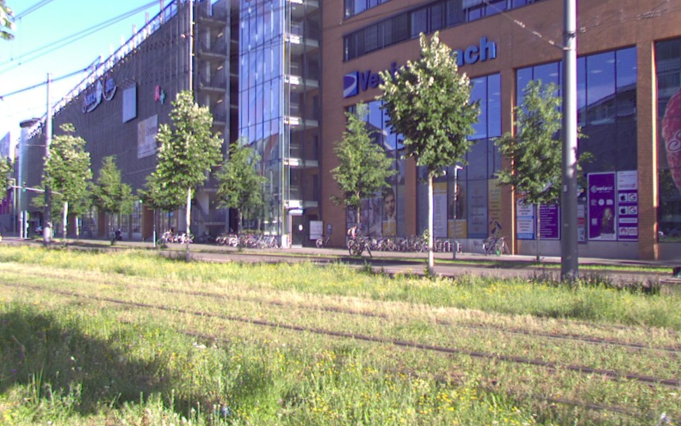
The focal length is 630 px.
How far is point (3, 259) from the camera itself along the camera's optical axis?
2852cm

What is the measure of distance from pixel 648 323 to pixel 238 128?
55876mm

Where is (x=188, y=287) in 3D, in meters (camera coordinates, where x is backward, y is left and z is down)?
(-17.12, 4.09, 1.95)

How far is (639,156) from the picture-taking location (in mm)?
31020

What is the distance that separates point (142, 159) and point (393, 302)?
202 ft

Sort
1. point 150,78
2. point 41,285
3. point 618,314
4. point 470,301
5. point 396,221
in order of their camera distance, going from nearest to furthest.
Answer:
point 618,314 < point 470,301 < point 41,285 < point 396,221 < point 150,78

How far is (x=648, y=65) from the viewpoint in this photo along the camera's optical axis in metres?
30.8

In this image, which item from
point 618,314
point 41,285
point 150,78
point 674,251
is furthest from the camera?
point 150,78

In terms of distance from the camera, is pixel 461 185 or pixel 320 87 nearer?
pixel 461 185

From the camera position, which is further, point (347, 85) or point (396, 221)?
point (347, 85)

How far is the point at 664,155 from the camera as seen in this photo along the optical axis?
100ft

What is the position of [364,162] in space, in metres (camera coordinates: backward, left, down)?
(-33.96, -1.27, -2.64)

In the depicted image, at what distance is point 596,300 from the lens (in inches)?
513

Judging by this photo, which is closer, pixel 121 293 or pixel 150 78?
pixel 121 293

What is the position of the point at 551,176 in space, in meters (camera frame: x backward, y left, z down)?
(-26.49, -8.78, -1.48)

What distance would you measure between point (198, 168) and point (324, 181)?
85.9ft

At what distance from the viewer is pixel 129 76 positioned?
74885 mm

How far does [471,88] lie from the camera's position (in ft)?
56.1

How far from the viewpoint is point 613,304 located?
39.8 ft

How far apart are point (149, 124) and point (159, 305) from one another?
58005mm

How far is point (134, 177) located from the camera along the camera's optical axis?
73.2m

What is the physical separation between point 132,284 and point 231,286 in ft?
10.0

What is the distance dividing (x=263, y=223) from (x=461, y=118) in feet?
117
